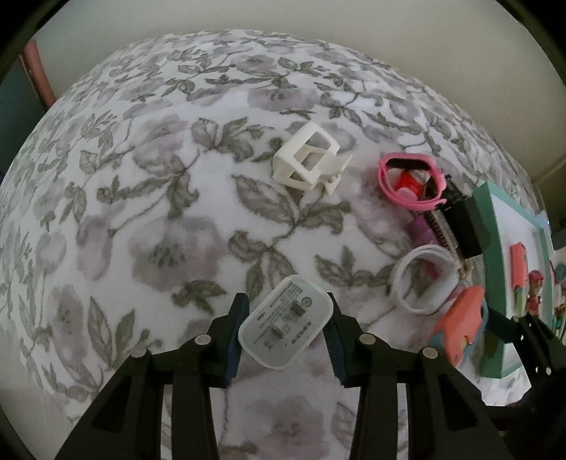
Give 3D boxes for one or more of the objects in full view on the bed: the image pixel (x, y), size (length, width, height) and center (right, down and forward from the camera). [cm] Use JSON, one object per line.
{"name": "white plastic bracket", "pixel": [289, 170], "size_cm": [5.3, 4.6, 2.8], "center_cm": [2.4, -5.2, 16.2]}

